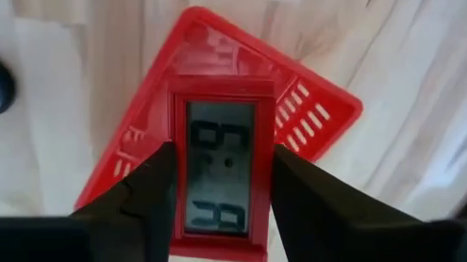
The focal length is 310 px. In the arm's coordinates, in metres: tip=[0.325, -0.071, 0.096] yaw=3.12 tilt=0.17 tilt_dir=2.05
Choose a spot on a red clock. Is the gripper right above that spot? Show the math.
Red clock: pixel (220, 180)
Spot straight below the gripper: (224, 157)
Offset right in the picture ≈ -0.003 m
Offset up in the picture ≈ 0.000 m
Picture right, in the arm's axes = (cos(yaw), sin(yaw)) = (cos(3.12), sin(3.12)) = (-1.000, 0.022)
Picture up, in the arm's axes = (-sin(yaw), cos(yaw)) = (-0.022, -1.000)
Move = offset right × picture right + offset up × picture up = -0.003 × (-1.000, 0.022) + 0.000 × (-0.022, -1.000) = (0.003, 0.000) m
New position = tip + move = (0.325, -0.071) + (0.003, 0.000) = (0.328, -0.071) m
Distance to move = √(0.003² + 0.000²) = 0.003 m
Lined up (within 0.02 m)? 0.003 < 0.02, so yes
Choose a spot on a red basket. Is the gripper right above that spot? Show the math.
Red basket: pixel (321, 117)
Spot straight below the gripper: (224, 157)
Offset right in the picture ≈ 0.071 m
Offset up in the picture ≈ -0.025 m, ignoring height (the point only appears above the landing spot because of the viewpoint)
Picture right, in the arm's axes = (cos(yaw), sin(yaw)) = (cos(3.12), sin(3.12)) = (-1.000, 0.022)
Picture up, in the arm's axes = (-sin(yaw), cos(yaw)) = (-0.022, -1.000)
Move = offset right × picture right + offset up × picture up = 0.071 × (-1.000, 0.022) + (-0.025) × (-0.022, -1.000) = (-0.070, 0.027) m
New position = tip + move = (0.325, -0.071) + (-0.070, 0.027) = (0.255, -0.044) m
Distance to move = √((-0.070)² + 0.027²) = 0.075 m
Lined up (within 0.02 m)? 0.075 ≥ 0.02, so no
